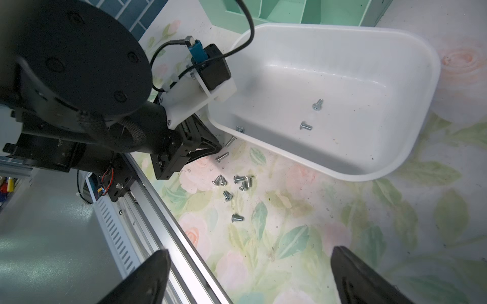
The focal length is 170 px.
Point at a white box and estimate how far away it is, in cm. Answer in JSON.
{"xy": [368, 87], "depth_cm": 23.8}
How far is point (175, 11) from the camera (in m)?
0.481
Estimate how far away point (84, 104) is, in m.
0.100
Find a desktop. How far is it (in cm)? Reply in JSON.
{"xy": [290, 237], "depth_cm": 22.7}
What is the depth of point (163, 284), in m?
0.089
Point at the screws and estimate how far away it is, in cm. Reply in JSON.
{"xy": [242, 184], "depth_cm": 26.7}
